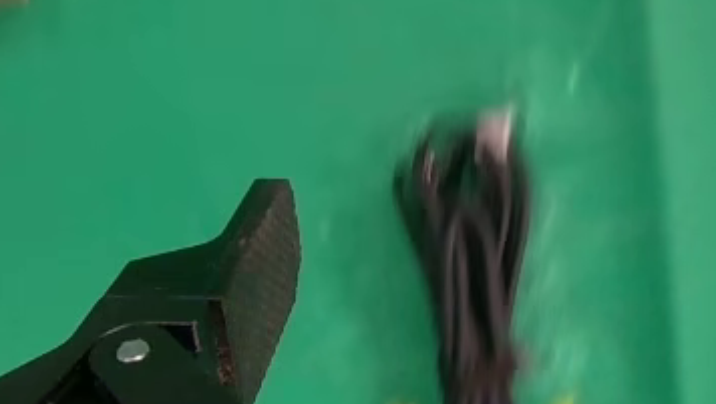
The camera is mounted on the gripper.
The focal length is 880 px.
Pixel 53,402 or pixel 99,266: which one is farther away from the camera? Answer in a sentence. Measured from the camera, the farther of pixel 53,402 and pixel 99,266 is pixel 99,266.
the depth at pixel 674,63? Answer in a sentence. From the lens, pixel 674,63 is about 29.7 cm away.
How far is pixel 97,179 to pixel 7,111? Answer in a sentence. Taking depth into account, pixel 97,179 and pixel 7,111 are 4.5 cm apart.
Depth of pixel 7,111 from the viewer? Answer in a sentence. Along the camera's viewing axis, pixel 7,111 is 37.0 cm out.
